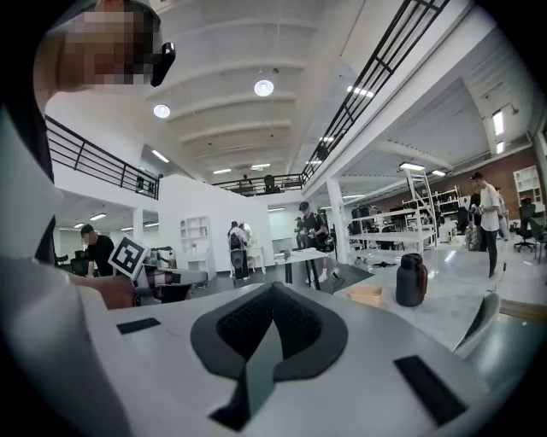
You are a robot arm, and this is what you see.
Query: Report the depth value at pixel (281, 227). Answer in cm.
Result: Somewhere near 597.4 centimeters.
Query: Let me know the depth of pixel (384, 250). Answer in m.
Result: Depth: 2.282 meters.
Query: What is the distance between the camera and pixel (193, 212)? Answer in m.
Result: Its depth is about 3.604 meters.
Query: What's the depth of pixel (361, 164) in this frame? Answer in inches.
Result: Close to 112.9 inches.
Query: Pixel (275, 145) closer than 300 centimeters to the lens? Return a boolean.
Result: false
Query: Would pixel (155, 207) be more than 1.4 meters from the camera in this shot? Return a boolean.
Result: true
